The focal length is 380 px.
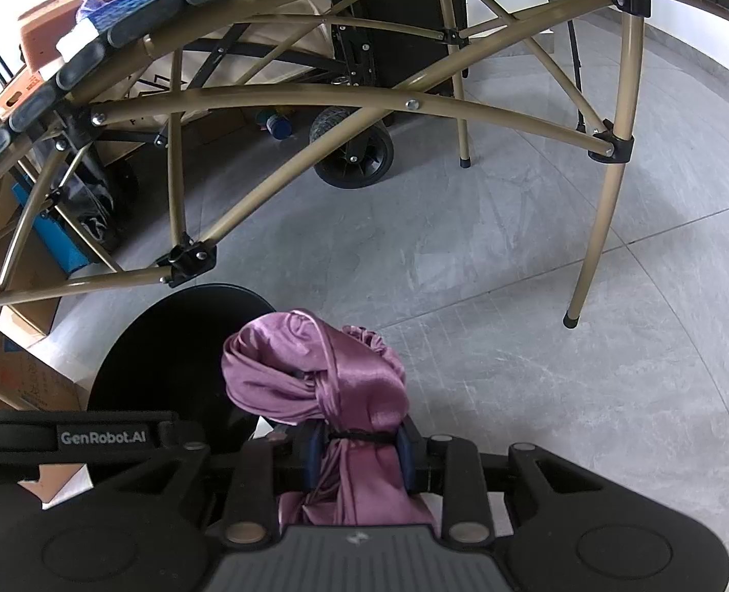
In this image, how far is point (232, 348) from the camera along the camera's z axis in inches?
5.68

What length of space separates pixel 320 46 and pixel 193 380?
61.3 centimetres

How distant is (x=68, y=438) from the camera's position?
108 millimetres

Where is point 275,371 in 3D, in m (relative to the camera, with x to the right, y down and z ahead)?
(-0.033, 0.028, 0.136)

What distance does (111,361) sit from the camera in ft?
0.991

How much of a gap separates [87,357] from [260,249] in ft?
1.606

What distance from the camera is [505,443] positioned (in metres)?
0.442

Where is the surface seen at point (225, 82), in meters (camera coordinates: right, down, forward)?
(-0.261, -0.415, 0.613)

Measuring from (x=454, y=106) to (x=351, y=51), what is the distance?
48.6 cm

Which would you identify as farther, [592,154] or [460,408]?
[460,408]

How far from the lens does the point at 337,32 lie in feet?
1.864

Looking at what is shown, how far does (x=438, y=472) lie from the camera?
88 millimetres

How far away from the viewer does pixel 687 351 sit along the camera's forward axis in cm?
43.7

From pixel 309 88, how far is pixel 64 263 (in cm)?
113.0

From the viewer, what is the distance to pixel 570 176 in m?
0.706

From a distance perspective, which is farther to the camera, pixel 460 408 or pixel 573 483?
pixel 460 408

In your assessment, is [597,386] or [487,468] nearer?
[487,468]

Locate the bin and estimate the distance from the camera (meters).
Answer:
[169, 341], 0.349 meters

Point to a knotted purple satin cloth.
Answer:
(317,377)
